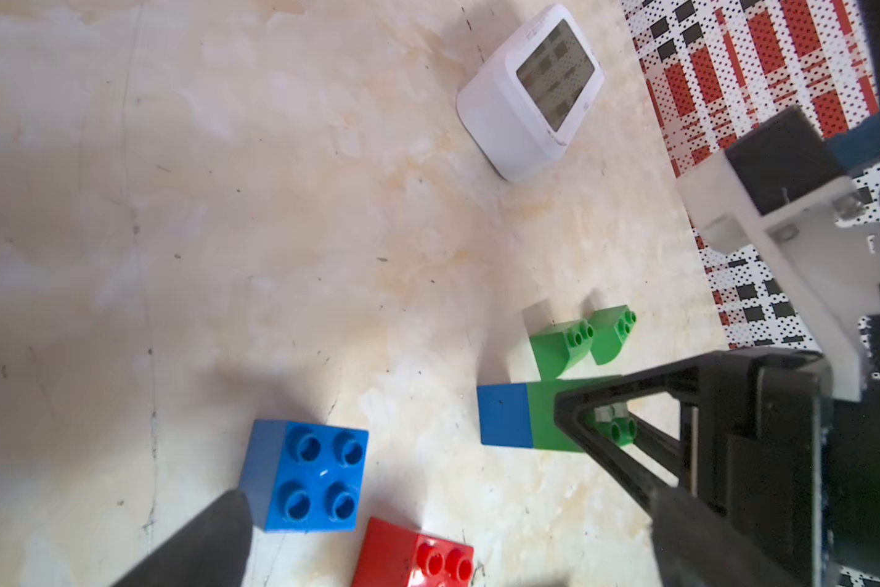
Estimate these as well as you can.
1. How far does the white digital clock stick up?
It stands 4.8 centimetres high.
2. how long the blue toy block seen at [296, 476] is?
4.5 centimetres.
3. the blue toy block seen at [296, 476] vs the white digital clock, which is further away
The white digital clock, by depth.
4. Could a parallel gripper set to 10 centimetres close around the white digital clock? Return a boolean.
True
